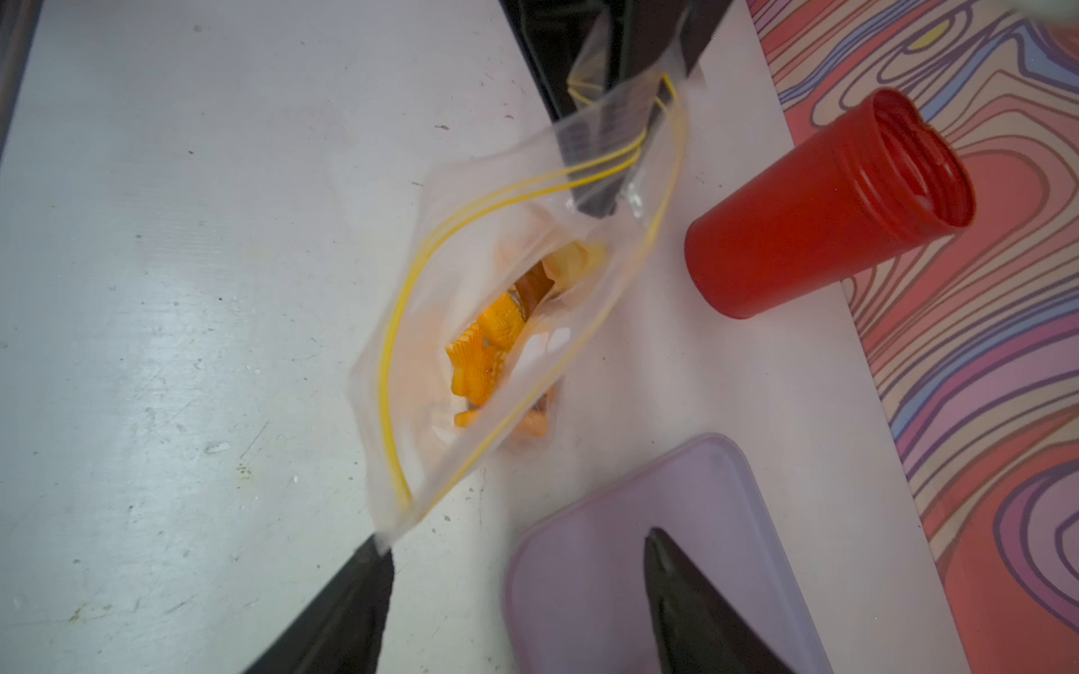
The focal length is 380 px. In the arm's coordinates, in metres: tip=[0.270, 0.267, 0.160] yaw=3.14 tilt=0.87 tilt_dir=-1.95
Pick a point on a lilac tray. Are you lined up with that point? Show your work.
Lilac tray: at (575, 602)
Going straight down, the gripper lands at: (426, 507)
Gap right in the picture ≈ 0.100 m
Gap up in the picture ≈ -0.055 m
Picture right, in the arm's axes = (cos(yaw), sin(yaw)) = (cos(3.14), sin(3.14)) = (-1.000, 0.002)
Picture up, in the arm's axes = (-sin(yaw), cos(yaw)) = (-0.002, -1.000)
Move = gap right × picture right + gap up × picture up = 0.100 × (-1.000, 0.002) + (-0.055) × (-0.002, -1.000) = (-0.100, 0.055) m
New position = tip + move = (0.270, 0.267) + (-0.100, 0.055) = (0.170, 0.322) m
Length of the move = √((-0.100)² + 0.055²) = 0.114 m
Lined up (within 0.02 m)? 0.114 ≥ 0.02, so no
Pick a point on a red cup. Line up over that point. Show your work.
Red cup: at (871, 190)
Going straight down, the gripper lands at: (426, 507)
Gap right in the picture ≈ 0.236 m
Gap up in the picture ≈ 0.178 m
Picture right, in the arm's axes = (cos(yaw), sin(yaw)) = (cos(3.14), sin(3.14)) = (-1.000, 0.002)
Picture up, in the arm's axes = (-sin(yaw), cos(yaw)) = (-0.002, -1.000)
Move = gap right × picture right + gap up × picture up = 0.236 × (-1.000, 0.002) + 0.178 × (-0.002, -1.000) = (-0.236, -0.178) m
New position = tip + move = (0.270, 0.267) + (-0.236, -0.178) = (0.034, 0.089) m
Length of the move = √((-0.236)² + (-0.178)²) = 0.296 m
Lined up already (within 0.02 m)? 0.296 ≥ 0.02, so no
